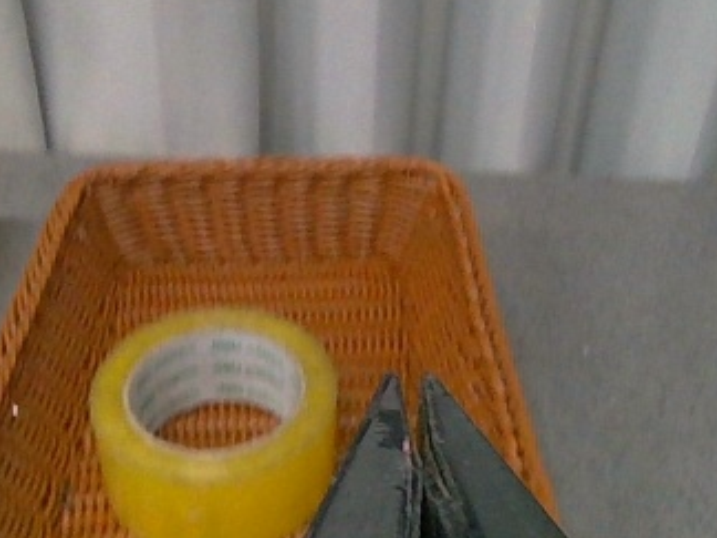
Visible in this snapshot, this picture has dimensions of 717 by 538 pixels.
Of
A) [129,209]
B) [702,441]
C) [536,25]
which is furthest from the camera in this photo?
[536,25]

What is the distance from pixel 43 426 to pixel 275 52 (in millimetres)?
361

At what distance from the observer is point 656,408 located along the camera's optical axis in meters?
0.493

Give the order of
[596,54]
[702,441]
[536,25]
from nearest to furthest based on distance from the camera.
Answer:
[702,441], [536,25], [596,54]

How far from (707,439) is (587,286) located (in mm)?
135

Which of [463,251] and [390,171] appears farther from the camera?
[390,171]

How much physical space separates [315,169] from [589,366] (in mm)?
201

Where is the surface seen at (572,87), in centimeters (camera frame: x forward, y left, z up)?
(68.9, -16.7, 14.3)

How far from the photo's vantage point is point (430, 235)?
536mm

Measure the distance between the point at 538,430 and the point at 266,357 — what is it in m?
0.152

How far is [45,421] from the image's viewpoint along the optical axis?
1.371 ft

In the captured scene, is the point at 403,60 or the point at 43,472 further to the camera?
the point at 403,60

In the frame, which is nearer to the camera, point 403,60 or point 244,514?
point 244,514

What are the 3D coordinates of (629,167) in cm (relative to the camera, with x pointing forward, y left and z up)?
(71.3, -21.7, 8.2)

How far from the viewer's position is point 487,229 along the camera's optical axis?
63.8cm

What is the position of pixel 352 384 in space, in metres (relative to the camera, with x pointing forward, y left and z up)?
(0.482, 0.004, -0.061)

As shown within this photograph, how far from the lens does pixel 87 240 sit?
1.699ft

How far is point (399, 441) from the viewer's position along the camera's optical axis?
8.7 cm

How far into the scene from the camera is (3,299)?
0.546 metres

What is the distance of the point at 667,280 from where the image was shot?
59.4 cm

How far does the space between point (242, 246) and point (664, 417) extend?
267mm

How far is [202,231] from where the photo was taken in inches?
21.94

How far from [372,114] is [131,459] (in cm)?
37.9
